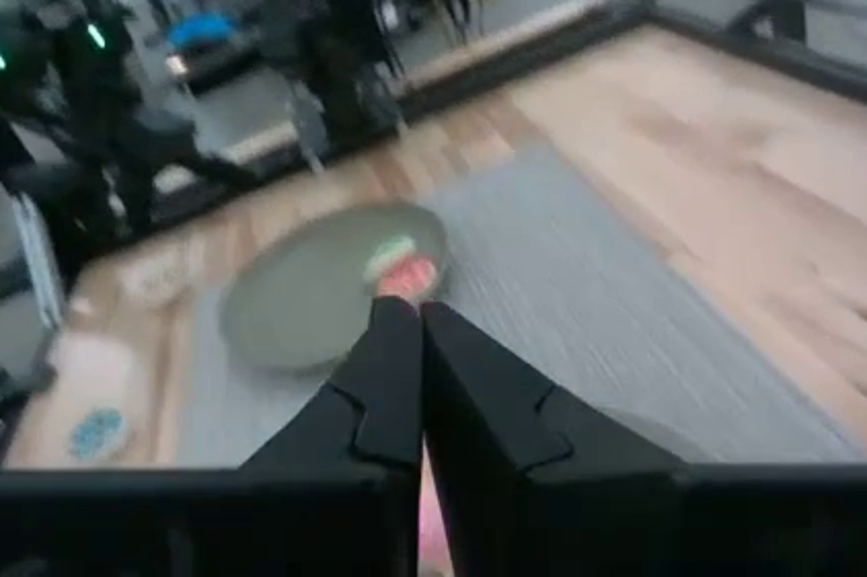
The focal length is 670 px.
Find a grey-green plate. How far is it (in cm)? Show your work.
Pixel: (294, 309)
Endpoints: (235, 350), (435, 213)
Size in pixels = sqrt((435 - 235)^2 + (350 - 213)^2) = 242 px
True size ≈ 19.2 cm
Distance = focal length * true size / size in pixels = 670 * 19.2 / 242 = 53.2 cm
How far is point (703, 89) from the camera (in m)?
0.596
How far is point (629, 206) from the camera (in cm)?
50.1
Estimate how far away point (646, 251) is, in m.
0.454
